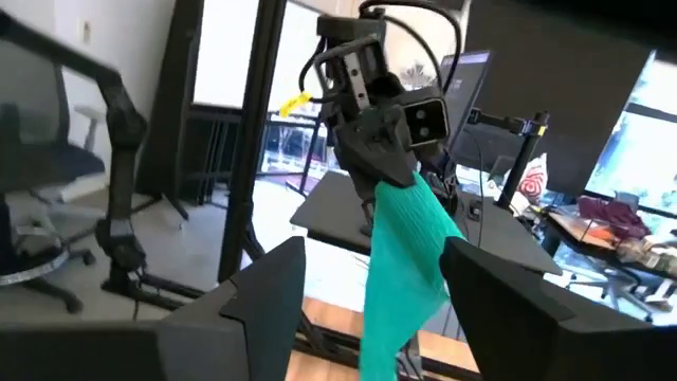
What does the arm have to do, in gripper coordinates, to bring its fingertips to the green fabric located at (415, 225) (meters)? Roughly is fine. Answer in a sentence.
In the end effector's frame, the offset from the fingertips to the green fabric located at (415, 225) is 0.03 m to the right, 0.04 m down and 0.09 m forward.
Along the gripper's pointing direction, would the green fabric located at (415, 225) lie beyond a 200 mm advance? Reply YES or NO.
NO.
